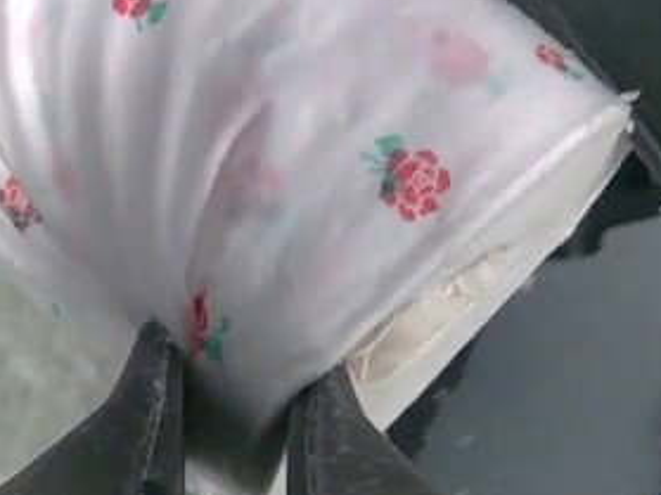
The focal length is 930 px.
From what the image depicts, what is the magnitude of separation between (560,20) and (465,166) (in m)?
0.03

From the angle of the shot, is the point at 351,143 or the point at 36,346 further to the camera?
the point at 36,346

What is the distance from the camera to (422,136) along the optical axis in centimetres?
12.8

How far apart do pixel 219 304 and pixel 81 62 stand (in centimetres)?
4.4

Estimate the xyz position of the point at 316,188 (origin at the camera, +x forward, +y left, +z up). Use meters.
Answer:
(0.129, 0.002, 0.008)

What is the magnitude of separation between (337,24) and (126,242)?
1.81 inches

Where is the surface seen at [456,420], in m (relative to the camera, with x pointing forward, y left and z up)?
(0.576, -0.077, -0.106)

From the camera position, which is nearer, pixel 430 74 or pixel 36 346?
pixel 430 74

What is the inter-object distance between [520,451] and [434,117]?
514 millimetres

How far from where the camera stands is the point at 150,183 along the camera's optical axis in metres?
0.14

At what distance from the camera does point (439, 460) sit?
22.35 inches

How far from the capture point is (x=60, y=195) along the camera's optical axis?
147mm

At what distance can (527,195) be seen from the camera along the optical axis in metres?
0.13

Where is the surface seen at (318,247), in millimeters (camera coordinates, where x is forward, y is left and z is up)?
(128, 2, 0)

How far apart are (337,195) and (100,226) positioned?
41 millimetres

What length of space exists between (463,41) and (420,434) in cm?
44.9

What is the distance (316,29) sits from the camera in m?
0.13

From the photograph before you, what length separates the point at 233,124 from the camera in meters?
0.13

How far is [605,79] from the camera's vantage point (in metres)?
0.15

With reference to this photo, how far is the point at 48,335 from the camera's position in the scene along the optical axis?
1.414ft
